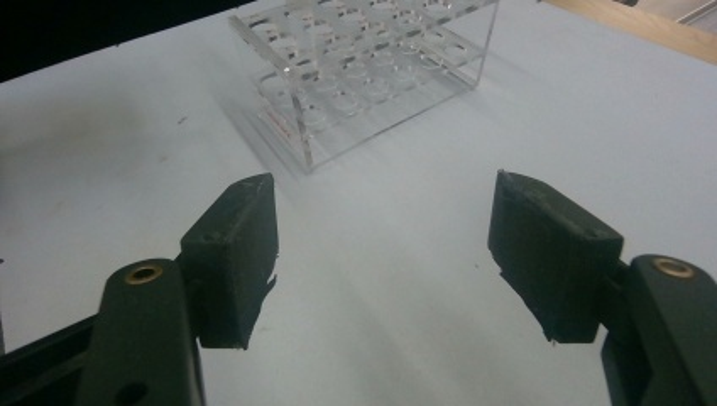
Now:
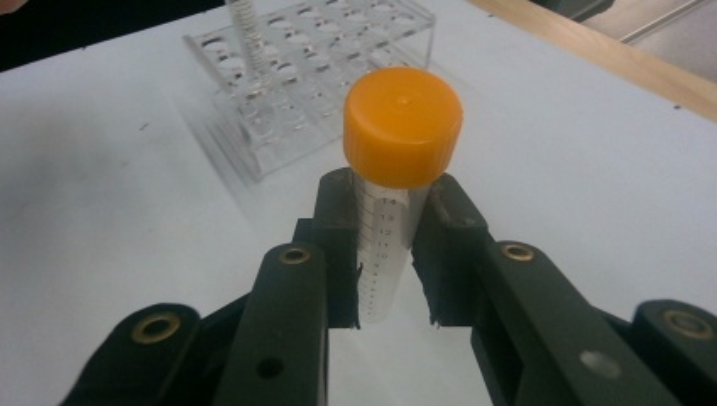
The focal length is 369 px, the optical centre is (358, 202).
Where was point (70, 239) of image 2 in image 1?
[109, 238]
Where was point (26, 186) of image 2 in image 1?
[62, 183]
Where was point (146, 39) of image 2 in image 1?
[179, 35]
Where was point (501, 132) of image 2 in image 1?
[569, 118]
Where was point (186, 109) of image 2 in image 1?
[225, 101]
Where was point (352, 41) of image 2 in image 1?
[410, 18]
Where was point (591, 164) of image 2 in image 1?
[677, 150]
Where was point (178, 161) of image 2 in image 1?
[220, 155]
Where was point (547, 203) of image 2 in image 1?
[633, 193]
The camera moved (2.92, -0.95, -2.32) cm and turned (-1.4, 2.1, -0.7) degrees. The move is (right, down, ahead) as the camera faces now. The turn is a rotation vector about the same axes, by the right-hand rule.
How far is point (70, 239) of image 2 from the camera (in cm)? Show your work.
In image 1: (109, 238)
Lens distortion: small
Corrected for the turn = (109, 238) rotated by (1.4, -2.1, 0.7) degrees = (89, 227)
Parallax in x = 89 - 70 = 19 px
Pixels from centre = 89 - 358 = -269 px
Depth = (focal length * move right - pixels from centre * move ahead) / parallax = (369 * 2.92 - (-269) * (-2.32)) / 19 = (1077.48 - 624.08) / 19 = 453.4 / 19 = 23.9 cm
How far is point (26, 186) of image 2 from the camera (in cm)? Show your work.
In image 1: (62, 183)
Lens distortion: small
Corrected for the turn = (62, 183) rotated by (1.4, -2.1, 0.7) degrees = (39, 169)
Parallax in y = 169 - 186 = -17 px
Pixels from centre = 169 - 202 = -33 px
Depth = (focal length * move down - pixels from centre * move ahead) / parallax = (369 * (-0.95) - (-33) * (-2.32)) / (-17) = (-350.55 - 76.56) / (-17) = -427.11 / (-17) = 25.1 cm
